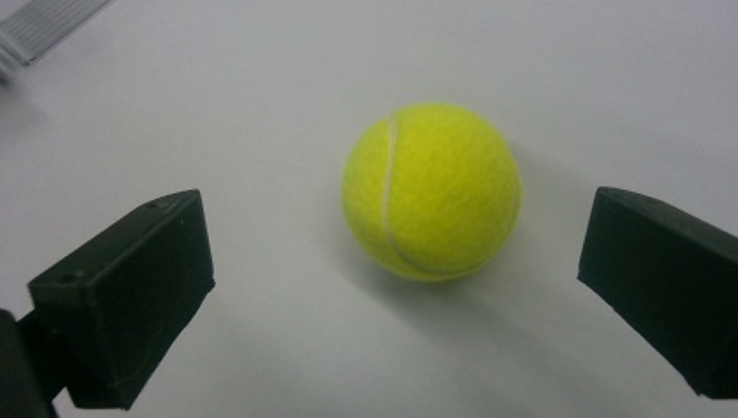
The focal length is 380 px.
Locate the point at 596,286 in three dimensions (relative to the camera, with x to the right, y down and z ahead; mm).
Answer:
(51, 17, 84)

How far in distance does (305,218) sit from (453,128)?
0.315 ft

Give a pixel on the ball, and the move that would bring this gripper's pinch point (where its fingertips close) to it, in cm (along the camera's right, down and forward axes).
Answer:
(434, 190), offset (1.1, -1.2, 0.0)

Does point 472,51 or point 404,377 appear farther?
point 472,51

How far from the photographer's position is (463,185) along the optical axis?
0.370 feet

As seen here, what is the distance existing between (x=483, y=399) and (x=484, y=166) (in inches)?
3.40

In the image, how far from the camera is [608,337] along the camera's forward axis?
0.452 feet

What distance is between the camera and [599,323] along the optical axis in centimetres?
14.0

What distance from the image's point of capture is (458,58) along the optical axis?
215 millimetres

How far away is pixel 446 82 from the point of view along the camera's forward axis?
209 mm

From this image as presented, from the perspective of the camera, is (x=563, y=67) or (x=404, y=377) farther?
(x=563, y=67)

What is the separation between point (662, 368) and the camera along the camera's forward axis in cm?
13.0

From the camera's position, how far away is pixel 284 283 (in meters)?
0.18

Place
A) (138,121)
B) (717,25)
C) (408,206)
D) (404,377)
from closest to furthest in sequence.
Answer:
1. (408,206)
2. (404,377)
3. (717,25)
4. (138,121)

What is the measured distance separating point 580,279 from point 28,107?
1.264ft

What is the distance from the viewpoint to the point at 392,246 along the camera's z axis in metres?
0.12

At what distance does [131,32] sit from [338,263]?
282 millimetres

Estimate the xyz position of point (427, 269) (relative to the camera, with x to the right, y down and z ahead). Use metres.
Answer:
(0.020, 0.020, 0.126)
